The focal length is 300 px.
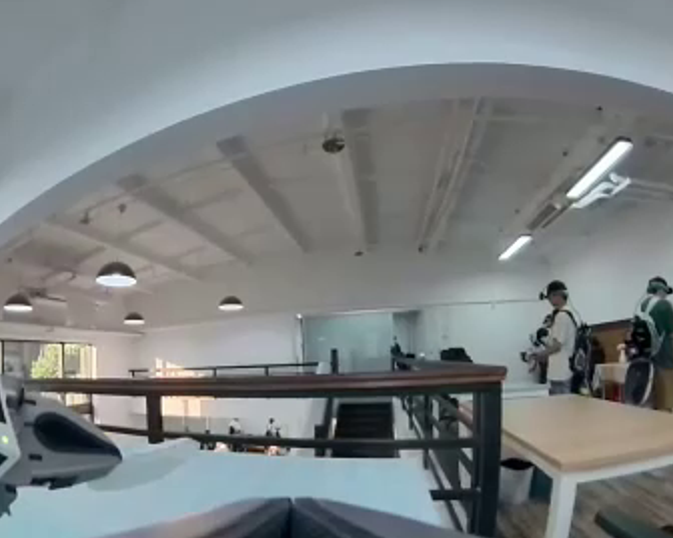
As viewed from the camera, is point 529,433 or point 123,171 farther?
point 123,171

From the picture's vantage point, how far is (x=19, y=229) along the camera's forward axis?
1622 millimetres

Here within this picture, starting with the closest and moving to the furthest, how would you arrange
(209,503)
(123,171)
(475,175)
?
1. (209,503)
2. (123,171)
3. (475,175)

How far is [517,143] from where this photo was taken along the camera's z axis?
3579 millimetres

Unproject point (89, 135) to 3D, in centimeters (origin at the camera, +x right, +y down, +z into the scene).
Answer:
(-139.4, -88.7, 145.1)

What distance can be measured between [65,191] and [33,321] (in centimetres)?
515.6

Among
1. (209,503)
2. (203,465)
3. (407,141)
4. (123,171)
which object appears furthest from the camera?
(407,141)

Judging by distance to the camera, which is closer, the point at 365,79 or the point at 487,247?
the point at 365,79

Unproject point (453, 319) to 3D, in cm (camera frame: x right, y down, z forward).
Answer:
(224.5, 88.1, 565.0)

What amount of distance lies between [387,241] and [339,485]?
5.818 meters

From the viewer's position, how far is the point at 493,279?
227.93 inches

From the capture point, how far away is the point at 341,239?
6.342 m

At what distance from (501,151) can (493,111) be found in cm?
90.1

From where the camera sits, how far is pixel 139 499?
426 mm

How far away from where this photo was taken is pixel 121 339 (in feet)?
18.632

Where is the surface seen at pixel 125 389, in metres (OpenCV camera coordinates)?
(-0.894, 0.471, 1.015)

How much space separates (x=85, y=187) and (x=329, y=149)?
190.9 centimetres

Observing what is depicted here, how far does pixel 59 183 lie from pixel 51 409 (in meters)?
1.934

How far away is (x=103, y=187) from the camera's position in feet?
5.031

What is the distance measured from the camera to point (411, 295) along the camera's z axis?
5.841 meters

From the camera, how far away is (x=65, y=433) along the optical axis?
0.188m

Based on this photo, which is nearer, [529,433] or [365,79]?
[529,433]

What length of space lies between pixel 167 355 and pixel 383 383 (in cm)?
633.1
